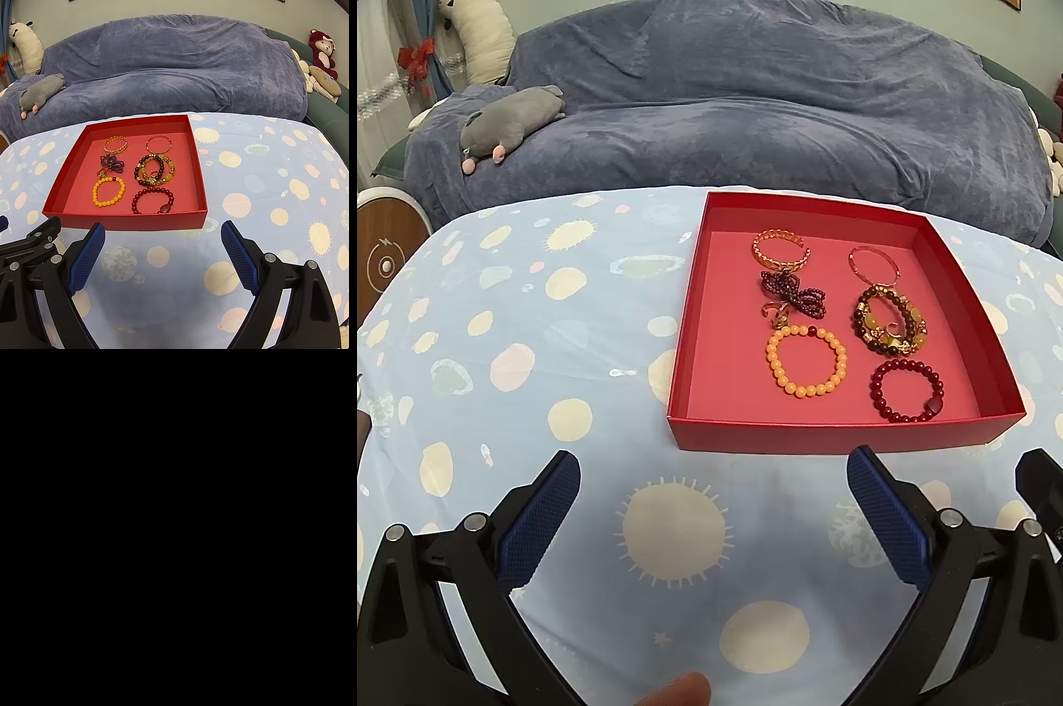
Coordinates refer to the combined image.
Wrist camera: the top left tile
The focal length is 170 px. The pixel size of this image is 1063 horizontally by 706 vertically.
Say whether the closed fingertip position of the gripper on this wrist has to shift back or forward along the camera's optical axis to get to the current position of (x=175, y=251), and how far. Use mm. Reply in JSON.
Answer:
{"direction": "forward", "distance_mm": 78}

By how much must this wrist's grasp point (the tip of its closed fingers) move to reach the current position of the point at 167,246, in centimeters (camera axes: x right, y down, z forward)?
(-0.1, 5.6, 8.3)

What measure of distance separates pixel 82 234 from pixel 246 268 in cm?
23.9

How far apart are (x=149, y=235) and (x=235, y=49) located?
4.421ft

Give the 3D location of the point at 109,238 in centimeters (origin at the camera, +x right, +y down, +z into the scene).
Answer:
(-9.5, 9.3, 21.7)

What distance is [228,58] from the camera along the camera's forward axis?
0.944 metres

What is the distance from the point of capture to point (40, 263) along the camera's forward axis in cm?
7.1

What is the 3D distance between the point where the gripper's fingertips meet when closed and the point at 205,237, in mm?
114

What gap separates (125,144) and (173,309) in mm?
320

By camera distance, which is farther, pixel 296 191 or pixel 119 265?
pixel 296 191

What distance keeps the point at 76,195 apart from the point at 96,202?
5.6cm

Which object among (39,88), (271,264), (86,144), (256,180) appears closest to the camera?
(271,264)

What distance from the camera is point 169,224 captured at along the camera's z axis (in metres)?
0.209

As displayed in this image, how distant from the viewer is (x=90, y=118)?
819 millimetres

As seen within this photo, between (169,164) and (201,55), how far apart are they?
108.1 cm

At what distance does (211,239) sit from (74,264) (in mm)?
190

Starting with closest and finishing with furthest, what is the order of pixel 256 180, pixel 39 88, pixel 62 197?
pixel 62 197 → pixel 256 180 → pixel 39 88

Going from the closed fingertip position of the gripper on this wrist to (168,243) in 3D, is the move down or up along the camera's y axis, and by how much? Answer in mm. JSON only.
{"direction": "down", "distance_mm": 53}

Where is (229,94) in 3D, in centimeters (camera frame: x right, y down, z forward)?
(30.1, -43.2, 79.1)

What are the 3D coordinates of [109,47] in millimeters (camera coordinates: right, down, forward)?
(-474, -993, 936)

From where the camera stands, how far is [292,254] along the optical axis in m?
0.184

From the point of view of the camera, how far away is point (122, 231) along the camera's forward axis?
0.739 feet

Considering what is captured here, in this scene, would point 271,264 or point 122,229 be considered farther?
point 122,229

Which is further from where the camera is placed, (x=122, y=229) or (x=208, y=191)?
(x=208, y=191)

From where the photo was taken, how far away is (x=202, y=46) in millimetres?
942

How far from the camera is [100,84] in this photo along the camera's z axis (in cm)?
91.6

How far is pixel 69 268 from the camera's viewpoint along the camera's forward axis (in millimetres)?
58
